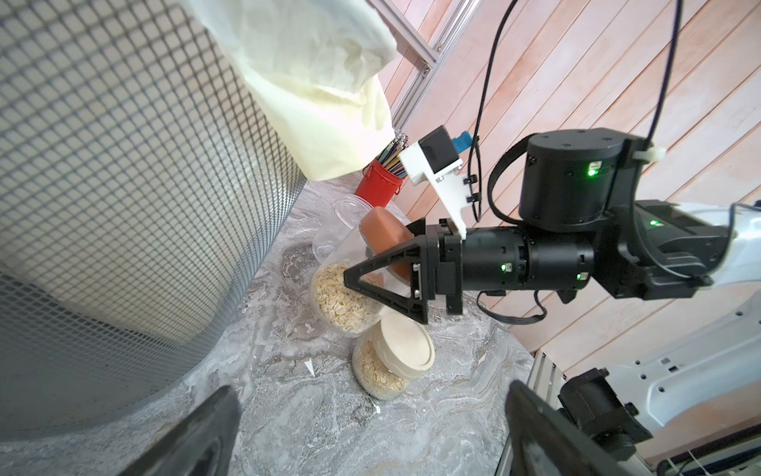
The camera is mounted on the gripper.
Prompt: Relative to the gripper, how far over to the left or right is the cream lid at 402,342?
Response: Looks like 3.3 centimeters to the right.

Prompt: From the fingertips, how far forward (along the gripper axis) is the cream lid at 402,342?
Response: Looks like 15.8 centimeters.

